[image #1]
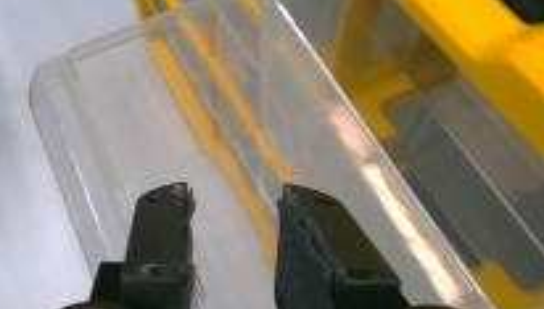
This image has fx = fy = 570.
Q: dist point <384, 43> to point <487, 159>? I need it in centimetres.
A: About 6.2cm
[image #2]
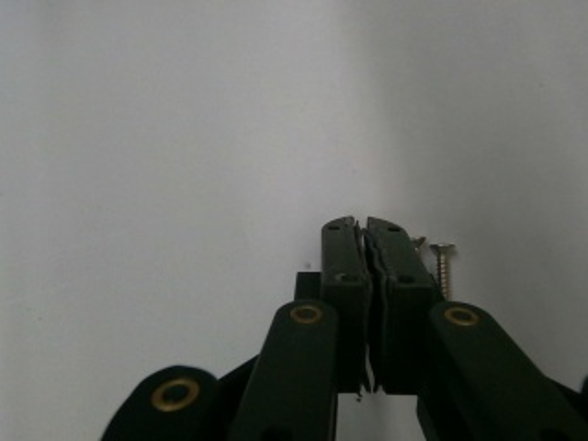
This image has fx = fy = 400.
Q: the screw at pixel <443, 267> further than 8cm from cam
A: Yes
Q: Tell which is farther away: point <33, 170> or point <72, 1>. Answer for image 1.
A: Point <72, 1>
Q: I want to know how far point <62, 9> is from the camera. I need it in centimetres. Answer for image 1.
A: About 56.6cm
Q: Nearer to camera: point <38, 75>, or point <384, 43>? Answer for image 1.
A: Point <38, 75>
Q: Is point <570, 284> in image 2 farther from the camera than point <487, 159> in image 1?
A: No
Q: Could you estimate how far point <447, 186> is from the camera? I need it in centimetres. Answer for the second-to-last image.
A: About 26.3cm
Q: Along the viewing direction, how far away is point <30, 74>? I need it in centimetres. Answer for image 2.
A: About 13.7cm
